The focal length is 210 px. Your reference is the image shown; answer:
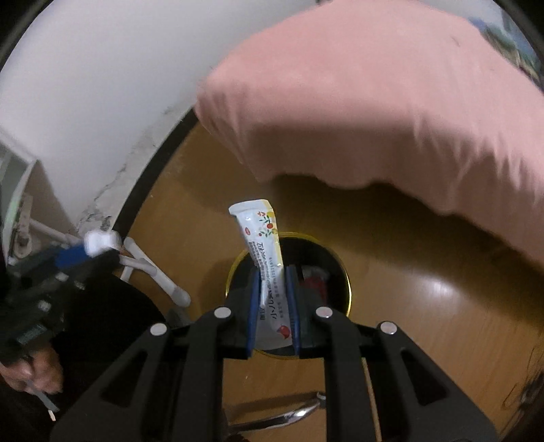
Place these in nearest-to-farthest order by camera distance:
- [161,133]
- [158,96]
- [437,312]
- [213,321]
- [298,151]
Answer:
[213,321]
[298,151]
[437,312]
[158,96]
[161,133]

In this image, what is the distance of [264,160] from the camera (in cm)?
46.4

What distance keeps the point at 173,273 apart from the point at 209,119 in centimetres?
58.1

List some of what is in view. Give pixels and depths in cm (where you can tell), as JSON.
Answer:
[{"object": "white cap", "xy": [100, 239]}, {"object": "white wall", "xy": [101, 85]}, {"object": "white sachet", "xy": [263, 245], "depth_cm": 12.8}]

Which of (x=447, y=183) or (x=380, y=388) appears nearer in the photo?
(x=380, y=388)

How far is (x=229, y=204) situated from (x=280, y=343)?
2.277 ft

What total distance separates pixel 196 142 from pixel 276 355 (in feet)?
3.318

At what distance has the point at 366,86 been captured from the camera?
0.900 ft

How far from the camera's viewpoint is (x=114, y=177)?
75.2 centimetres

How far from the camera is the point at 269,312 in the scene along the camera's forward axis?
0.396ft

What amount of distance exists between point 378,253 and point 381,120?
432mm

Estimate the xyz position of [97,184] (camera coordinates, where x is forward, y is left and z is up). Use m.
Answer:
(0.683, 0.793, 0.178)

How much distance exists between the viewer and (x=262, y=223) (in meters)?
0.135

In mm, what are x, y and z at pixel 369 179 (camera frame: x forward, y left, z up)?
(397, -201, 93)

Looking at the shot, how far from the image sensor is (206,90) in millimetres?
423

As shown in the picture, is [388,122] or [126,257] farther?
[126,257]

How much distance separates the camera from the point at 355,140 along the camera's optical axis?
1.010ft

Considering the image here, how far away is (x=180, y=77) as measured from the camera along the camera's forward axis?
0.812m
